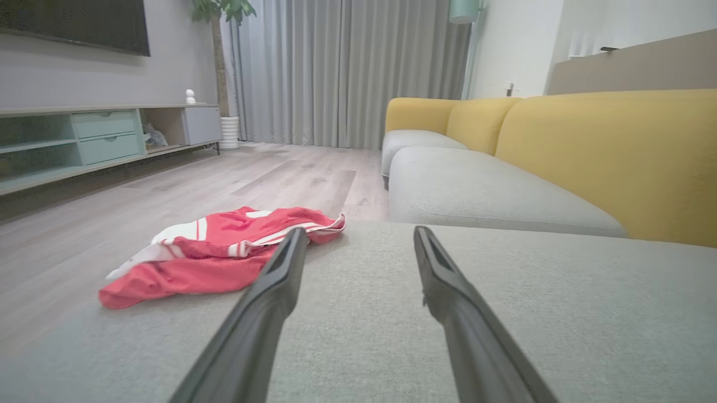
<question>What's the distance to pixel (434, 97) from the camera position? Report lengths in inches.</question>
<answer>Around 136.6 inches.</answer>
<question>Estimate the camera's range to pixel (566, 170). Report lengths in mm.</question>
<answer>Roughly 971 millimetres.</answer>
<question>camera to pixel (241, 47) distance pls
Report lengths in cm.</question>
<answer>Approximately 339.2 centimetres.</answer>
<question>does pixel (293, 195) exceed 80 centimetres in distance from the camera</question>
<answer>Yep.</answer>
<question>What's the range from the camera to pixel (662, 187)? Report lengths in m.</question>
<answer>Roughly 0.620 metres from the viewpoint.</answer>
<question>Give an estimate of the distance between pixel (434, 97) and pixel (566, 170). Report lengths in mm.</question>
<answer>It comes to 2841 millimetres.</answer>
